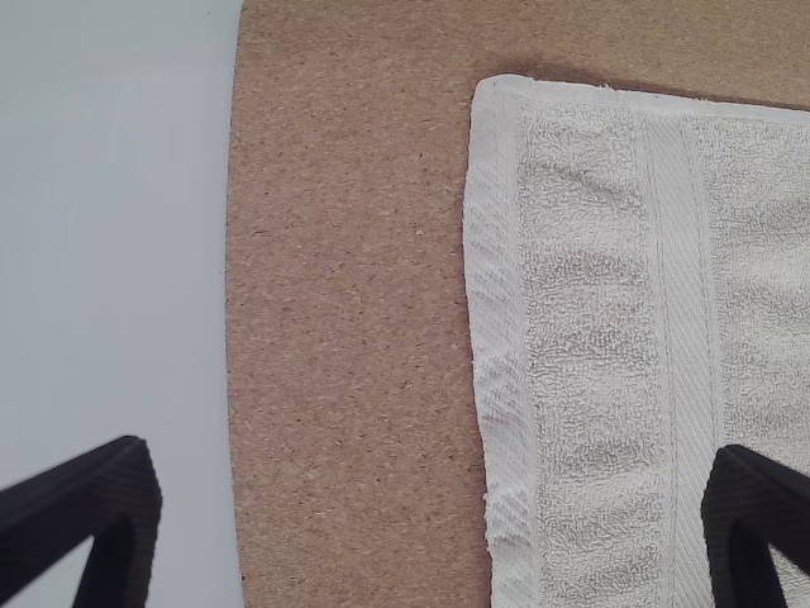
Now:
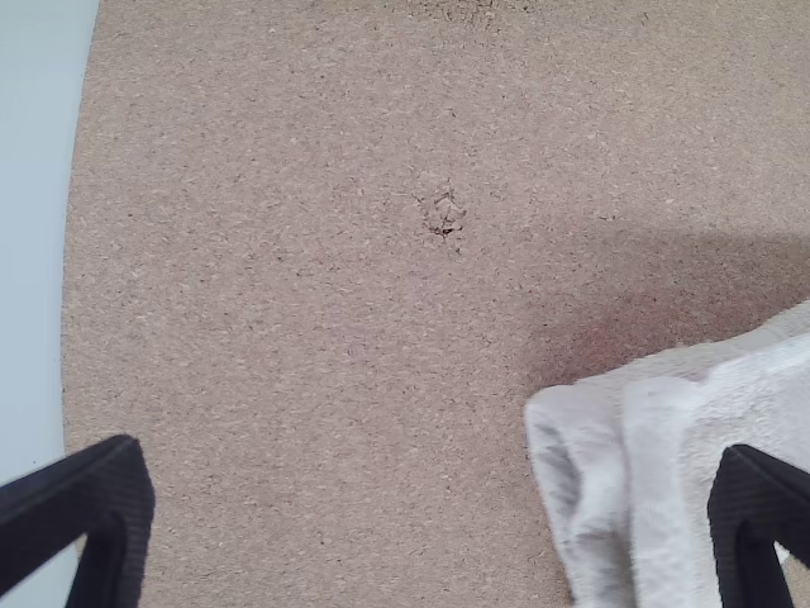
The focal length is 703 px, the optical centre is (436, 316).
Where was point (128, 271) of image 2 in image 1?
[303, 472]
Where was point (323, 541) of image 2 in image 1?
out of view
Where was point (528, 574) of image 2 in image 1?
out of view
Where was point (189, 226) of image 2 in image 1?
[361, 430]
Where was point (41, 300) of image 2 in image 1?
[210, 497]
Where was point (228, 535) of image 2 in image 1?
out of view
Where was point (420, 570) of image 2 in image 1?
out of view
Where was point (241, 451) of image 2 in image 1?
out of view
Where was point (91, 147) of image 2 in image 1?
[247, 351]
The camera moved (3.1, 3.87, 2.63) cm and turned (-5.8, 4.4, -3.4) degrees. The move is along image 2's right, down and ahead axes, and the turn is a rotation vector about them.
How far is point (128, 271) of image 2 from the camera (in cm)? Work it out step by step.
In image 1: (303, 472)
Lens distortion: too large to triangulate
Depth by eye ≈ 19.2 cm
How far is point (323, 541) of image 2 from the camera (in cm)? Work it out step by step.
In image 1: out of view, so can't triangulate
Depth by eye ≈ 19.8 cm
